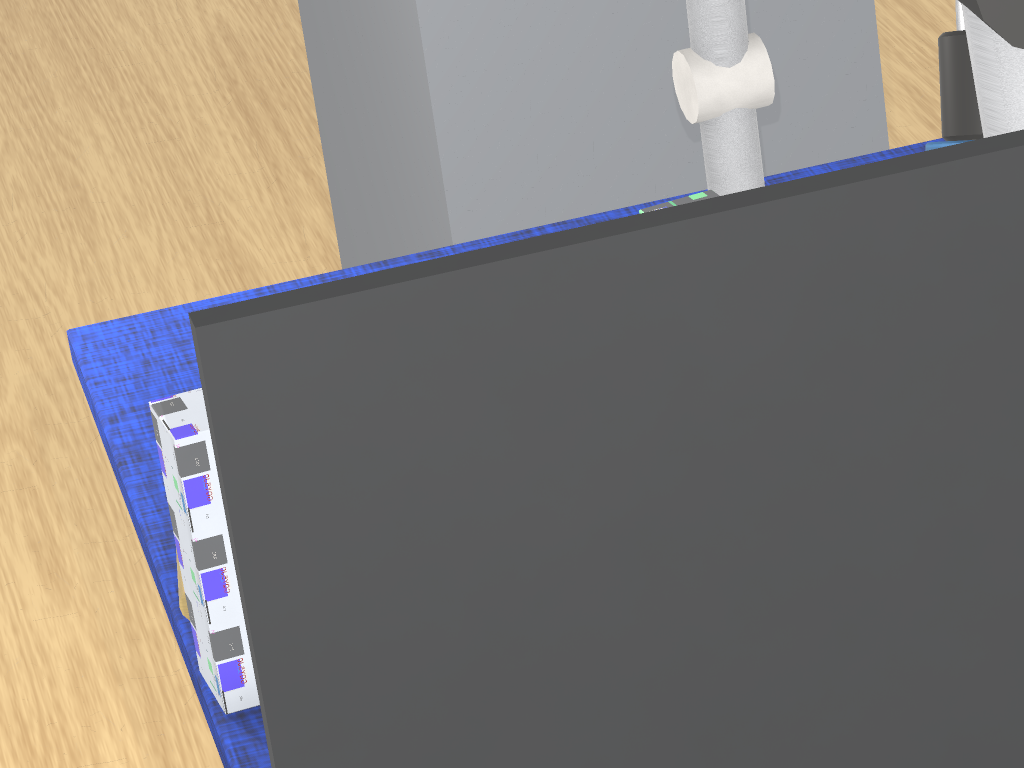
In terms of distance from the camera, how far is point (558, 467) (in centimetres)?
203.0

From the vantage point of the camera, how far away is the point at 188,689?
4.429 m

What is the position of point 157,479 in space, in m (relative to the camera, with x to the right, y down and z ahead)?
(-0.250, 0.067, 2.865)

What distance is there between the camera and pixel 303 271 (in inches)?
214.92

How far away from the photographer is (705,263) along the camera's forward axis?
200.7cm

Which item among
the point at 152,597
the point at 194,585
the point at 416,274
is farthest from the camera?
the point at 152,597

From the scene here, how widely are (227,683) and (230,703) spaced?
0.014m

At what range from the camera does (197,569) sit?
2498mm

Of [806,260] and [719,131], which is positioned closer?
[806,260]

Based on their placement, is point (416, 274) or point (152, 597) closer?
point (416, 274)

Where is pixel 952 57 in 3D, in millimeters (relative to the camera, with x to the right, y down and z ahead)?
(273, -203, 2523)

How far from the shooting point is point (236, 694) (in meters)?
2.535

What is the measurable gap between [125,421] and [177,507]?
45.9 cm

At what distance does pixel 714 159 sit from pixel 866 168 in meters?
0.976

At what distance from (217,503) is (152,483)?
384 millimetres

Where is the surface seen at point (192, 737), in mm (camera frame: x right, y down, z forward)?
(-340, 377, 4330)

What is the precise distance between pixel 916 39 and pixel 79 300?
1.325 m

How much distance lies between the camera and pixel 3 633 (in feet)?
15.124

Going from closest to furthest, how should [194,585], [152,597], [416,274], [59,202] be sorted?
[416,274] → [194,585] → [152,597] → [59,202]

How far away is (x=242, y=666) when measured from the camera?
2.529m

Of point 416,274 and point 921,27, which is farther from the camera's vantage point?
point 921,27

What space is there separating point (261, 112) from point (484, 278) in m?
4.087

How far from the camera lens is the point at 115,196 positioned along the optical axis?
580.5cm
